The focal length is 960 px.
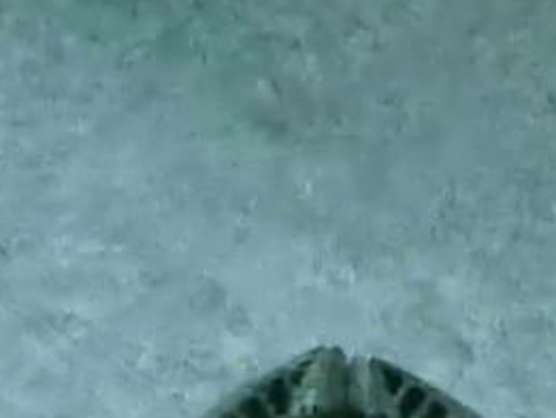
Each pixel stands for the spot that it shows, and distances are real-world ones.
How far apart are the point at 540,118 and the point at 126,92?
0.452 feet

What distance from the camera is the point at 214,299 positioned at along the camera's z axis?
12.11 inches

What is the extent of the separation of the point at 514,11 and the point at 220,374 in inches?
6.02

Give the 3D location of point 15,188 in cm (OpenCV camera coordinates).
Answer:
(-8.4, -0.7, 32.8)

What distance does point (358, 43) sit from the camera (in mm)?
323

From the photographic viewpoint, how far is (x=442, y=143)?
0.309 meters

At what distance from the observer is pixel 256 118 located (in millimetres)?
322

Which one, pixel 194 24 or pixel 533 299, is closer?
pixel 533 299

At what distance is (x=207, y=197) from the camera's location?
1.041 feet

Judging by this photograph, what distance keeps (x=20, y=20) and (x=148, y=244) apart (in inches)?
3.67

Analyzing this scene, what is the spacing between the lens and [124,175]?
1.062ft

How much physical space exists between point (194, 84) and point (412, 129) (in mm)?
75

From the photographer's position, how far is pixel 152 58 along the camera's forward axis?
33.3cm

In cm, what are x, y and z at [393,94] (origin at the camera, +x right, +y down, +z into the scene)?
(3.8, -3.8, 31.6)

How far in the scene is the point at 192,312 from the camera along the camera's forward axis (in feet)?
1.009

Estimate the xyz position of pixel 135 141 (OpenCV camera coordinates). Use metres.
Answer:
(-0.046, -0.022, 0.326)

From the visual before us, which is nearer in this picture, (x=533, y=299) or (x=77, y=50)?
(x=533, y=299)

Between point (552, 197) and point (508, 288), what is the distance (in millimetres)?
33

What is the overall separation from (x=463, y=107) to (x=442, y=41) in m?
0.025

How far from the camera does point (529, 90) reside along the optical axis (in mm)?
309
